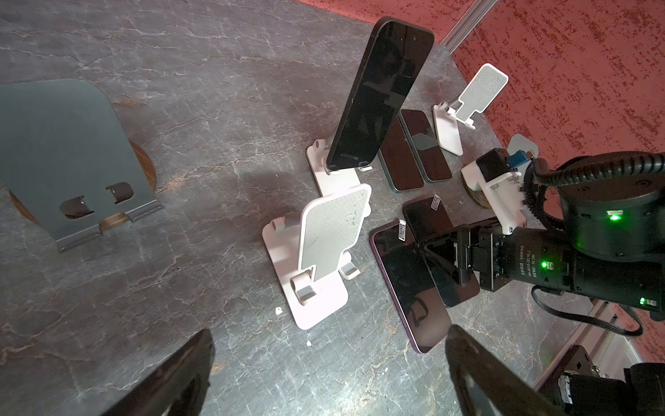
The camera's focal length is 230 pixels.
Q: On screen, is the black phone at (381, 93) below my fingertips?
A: No
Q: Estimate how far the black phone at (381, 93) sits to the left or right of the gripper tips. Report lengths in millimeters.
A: Right by 54 millimeters
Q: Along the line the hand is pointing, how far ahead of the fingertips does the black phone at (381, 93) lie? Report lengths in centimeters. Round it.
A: 19 centimeters
